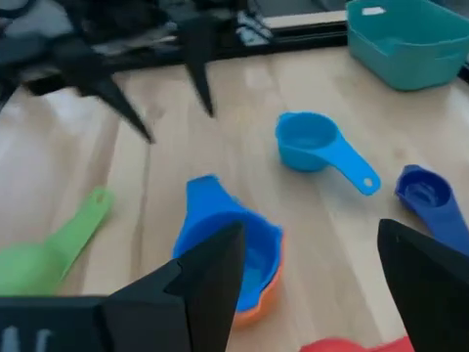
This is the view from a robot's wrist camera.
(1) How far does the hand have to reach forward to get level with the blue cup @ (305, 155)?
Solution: 22.9 centimetres
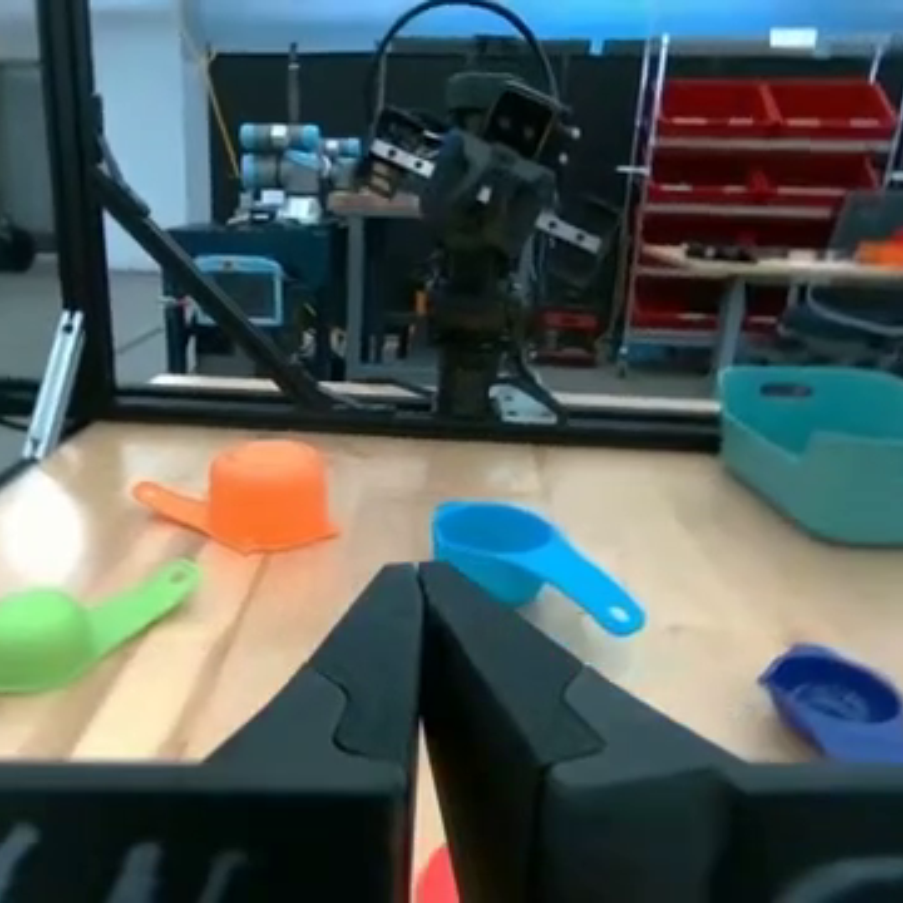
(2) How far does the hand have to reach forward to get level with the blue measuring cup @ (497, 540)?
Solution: 32.8 centimetres
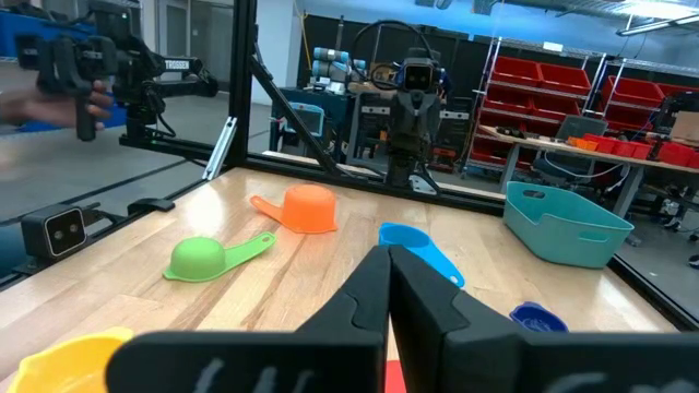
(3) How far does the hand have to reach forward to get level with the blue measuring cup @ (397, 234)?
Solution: 33.1 centimetres
